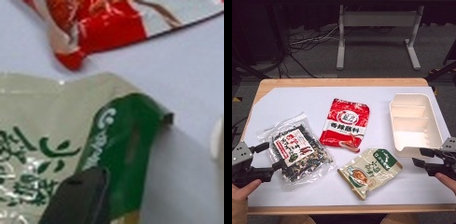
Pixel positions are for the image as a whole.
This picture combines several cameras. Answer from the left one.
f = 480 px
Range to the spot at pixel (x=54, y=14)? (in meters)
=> 0.303m or so.
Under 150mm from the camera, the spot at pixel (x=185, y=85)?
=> no
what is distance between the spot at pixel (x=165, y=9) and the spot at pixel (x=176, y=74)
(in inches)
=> Looks like 2.0in.
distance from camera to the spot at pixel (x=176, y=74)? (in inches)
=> The spot at pixel (x=176, y=74) sits about 11.2in away.
